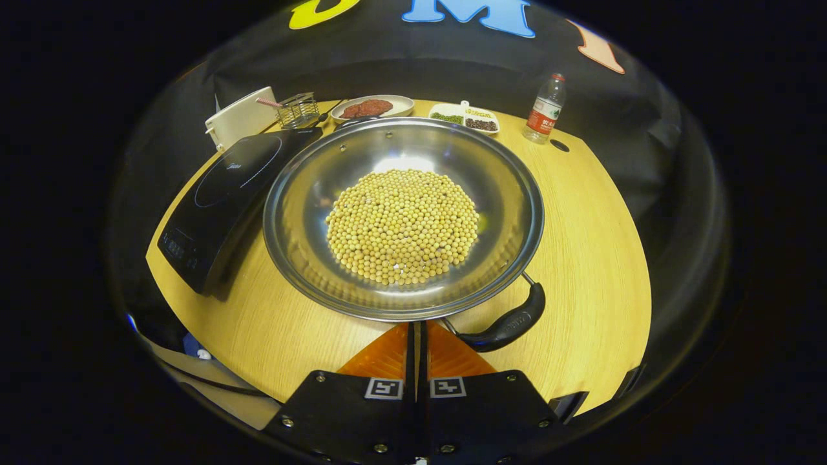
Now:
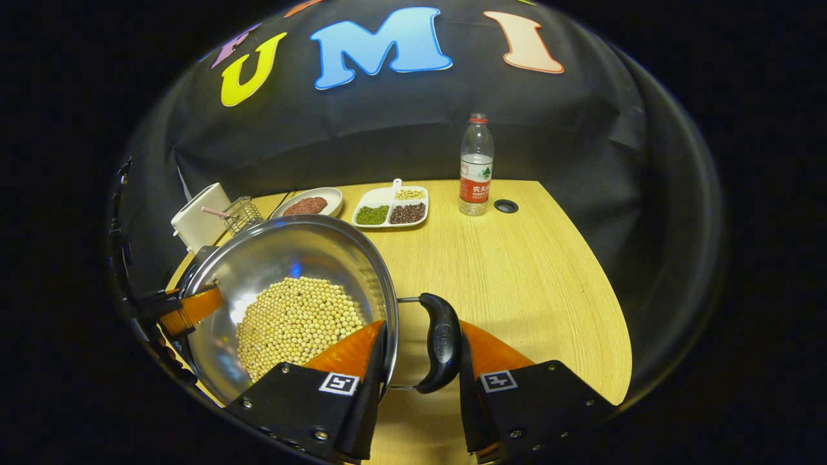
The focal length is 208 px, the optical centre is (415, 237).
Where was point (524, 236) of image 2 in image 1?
[576, 171]
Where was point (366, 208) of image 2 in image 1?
[438, 114]
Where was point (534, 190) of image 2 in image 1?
[580, 144]
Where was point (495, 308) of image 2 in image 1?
[564, 209]
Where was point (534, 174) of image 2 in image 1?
[580, 133]
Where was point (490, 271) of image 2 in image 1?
[556, 184]
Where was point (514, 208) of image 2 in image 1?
[566, 149]
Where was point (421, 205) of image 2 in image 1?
[491, 123]
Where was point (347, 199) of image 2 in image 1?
[415, 106]
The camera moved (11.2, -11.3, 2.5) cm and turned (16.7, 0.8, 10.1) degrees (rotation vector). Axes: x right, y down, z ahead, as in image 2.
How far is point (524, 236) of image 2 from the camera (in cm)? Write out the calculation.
In image 1: (576, 171)
Lens distortion: too large to triangulate
Estimated depth ≈ 33.3 cm
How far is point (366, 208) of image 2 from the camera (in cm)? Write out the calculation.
In image 1: (438, 114)
Lens distortion: too large to triangulate
Estimated depth ≈ 44.8 cm
